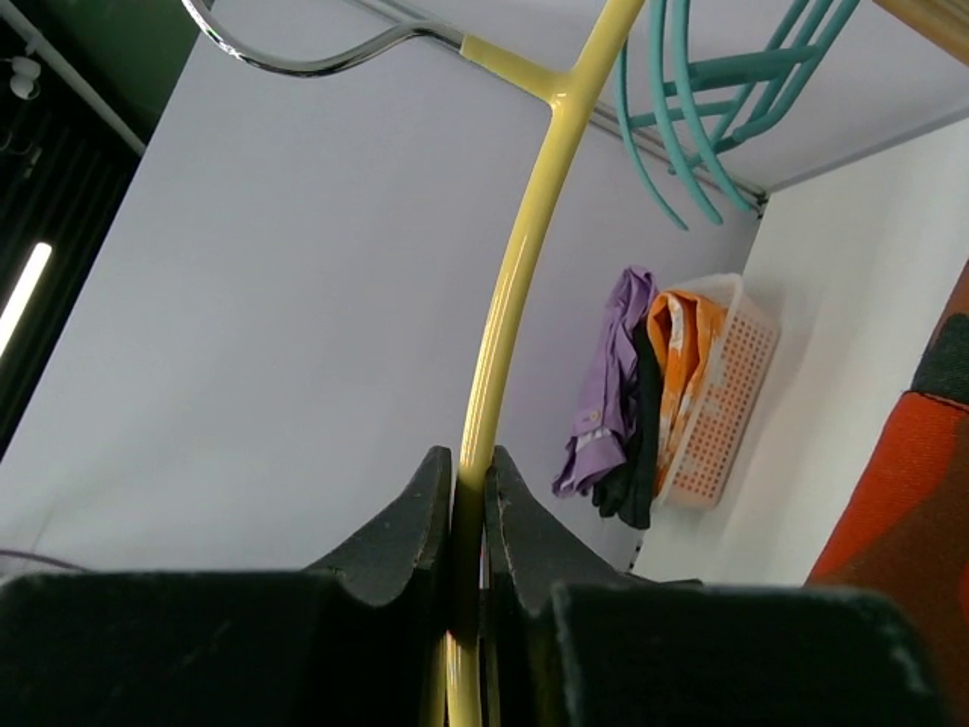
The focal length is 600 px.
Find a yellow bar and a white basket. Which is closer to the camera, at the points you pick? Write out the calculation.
Yellow bar: pixel (570, 91), depth ≈ 10.7 cm
White basket: pixel (698, 473), depth ≈ 78.1 cm
Compare the depths: 10.7 < 78.1
Closer to the camera: yellow bar
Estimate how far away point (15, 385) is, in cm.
261.5
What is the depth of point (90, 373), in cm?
84.7
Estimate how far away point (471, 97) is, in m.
0.951
